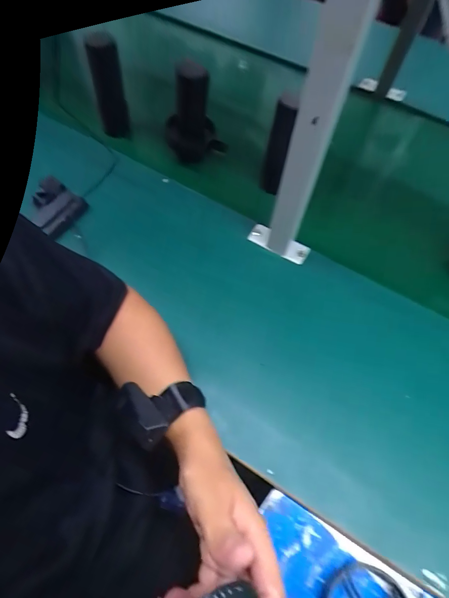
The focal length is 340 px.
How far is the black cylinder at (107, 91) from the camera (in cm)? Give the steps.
Edges: (96, 31), (120, 138)
True span ≈ 21.4 cm
Span in pixels = √((120 - 96)² + (138 - 31)²) = 110 px
Depth = focal length × true span / span in pixels = 340 × 21.4 / 110 = 66.1 cm
